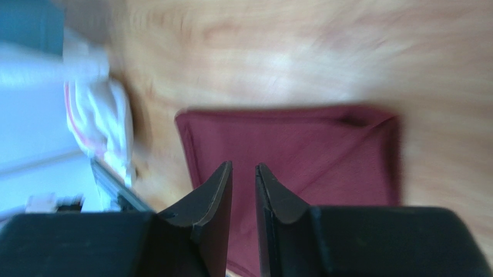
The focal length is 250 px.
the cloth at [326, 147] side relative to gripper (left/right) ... Right.
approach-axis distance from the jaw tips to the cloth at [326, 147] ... 1.6 inches.
